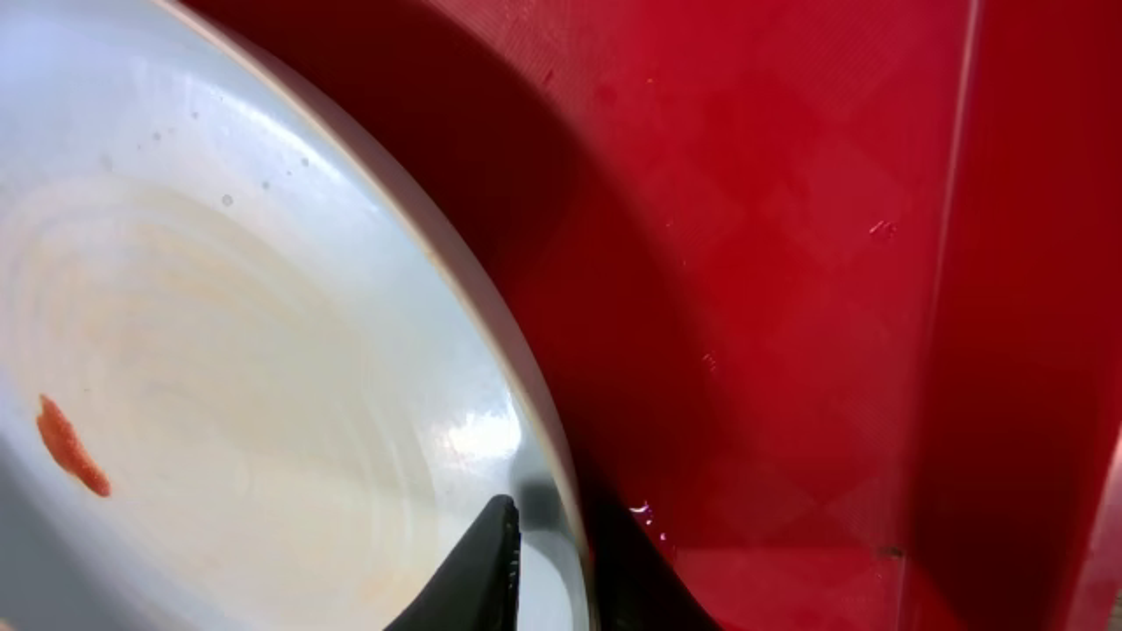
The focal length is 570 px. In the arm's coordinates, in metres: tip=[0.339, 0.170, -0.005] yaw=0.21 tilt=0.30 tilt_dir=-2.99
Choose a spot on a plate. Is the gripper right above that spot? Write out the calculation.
Plate: pixel (258, 330)
Where the gripper would land: (554, 522)
Error right in the image ≈ -0.058 m
Error up in the image ≈ 0.027 m
Image right, in the arm's axes = (cos(yaw), sin(yaw)) = (cos(0.21), sin(0.21)) = (0.978, 0.208)
Image up, in the arm's axes = (-sin(yaw), cos(yaw)) = (-0.208, 0.978)
Move = error right · image right + error up · image up = -0.058 · (0.978, 0.208) + 0.027 · (-0.208, 0.978) = (-0.062, 0.014) m
New position = tip + move = (0.339, 0.170) + (-0.062, 0.014) = (0.277, 0.184) m
Length of the move = √((-0.062)² + 0.014²) = 0.064 m
Lined up (within 0.02 m)? 0.064 ≥ 0.02, so no
